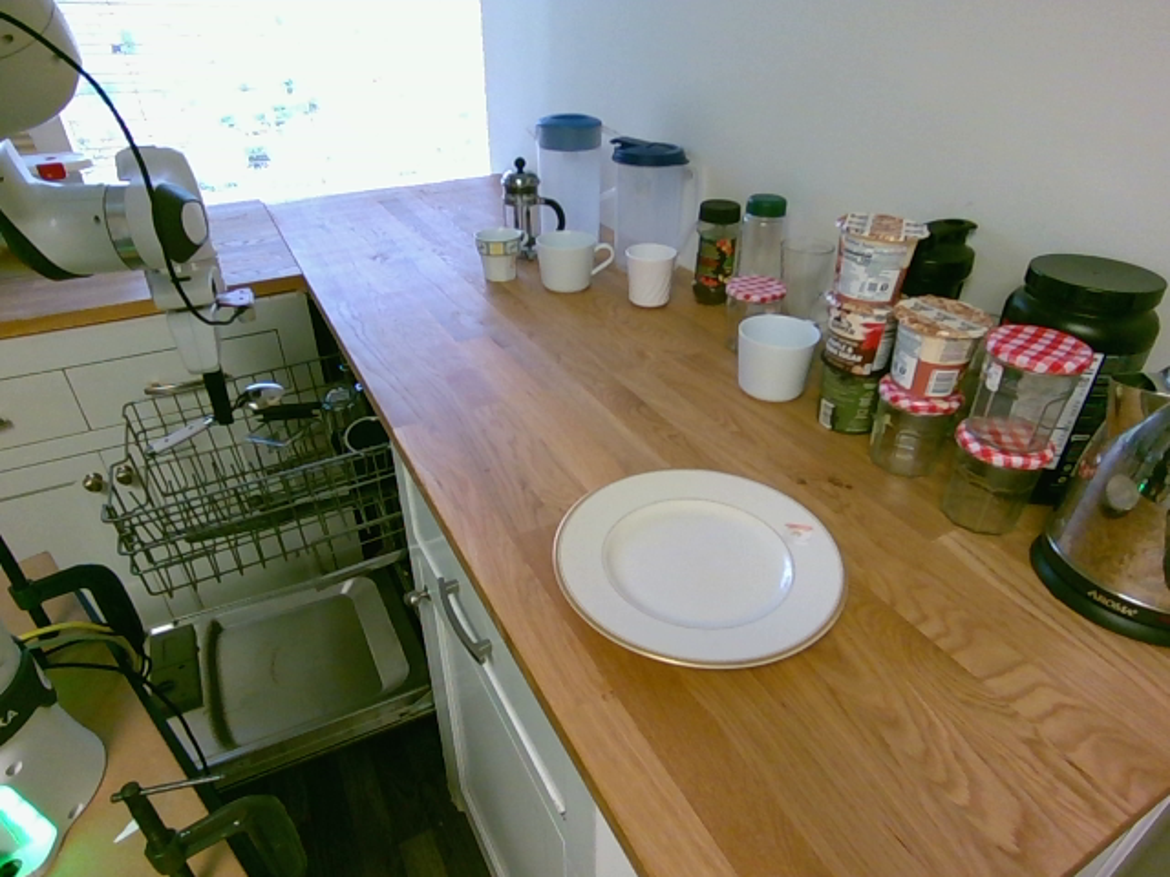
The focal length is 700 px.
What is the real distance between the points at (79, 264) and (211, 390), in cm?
22.9
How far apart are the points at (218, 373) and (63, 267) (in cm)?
21.8
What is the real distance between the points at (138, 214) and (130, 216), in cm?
0.8
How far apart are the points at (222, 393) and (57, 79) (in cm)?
45.0
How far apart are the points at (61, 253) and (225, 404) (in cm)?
27.4
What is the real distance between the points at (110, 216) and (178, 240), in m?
0.064
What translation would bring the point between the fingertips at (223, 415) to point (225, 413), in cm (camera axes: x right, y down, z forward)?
0.7, -0.2, -0.9
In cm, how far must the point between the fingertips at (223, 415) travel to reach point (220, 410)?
1.7
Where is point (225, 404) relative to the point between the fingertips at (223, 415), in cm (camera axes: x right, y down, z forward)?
1.1, -1.5, -1.6
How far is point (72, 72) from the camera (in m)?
0.591
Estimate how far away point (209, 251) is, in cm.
88.8
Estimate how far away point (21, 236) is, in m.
0.731
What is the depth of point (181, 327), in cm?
84.0
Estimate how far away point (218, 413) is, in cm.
97.2
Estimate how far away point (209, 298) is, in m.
0.849
